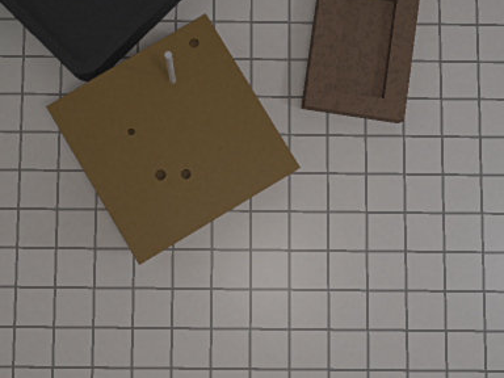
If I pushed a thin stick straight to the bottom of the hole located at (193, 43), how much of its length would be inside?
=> 0.5 cm
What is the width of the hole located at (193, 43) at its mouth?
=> 0.7 cm
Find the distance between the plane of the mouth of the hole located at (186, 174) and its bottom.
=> 0.8 cm
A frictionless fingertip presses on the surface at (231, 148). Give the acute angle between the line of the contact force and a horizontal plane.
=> 90 deg
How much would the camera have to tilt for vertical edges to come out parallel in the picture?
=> 84 deg
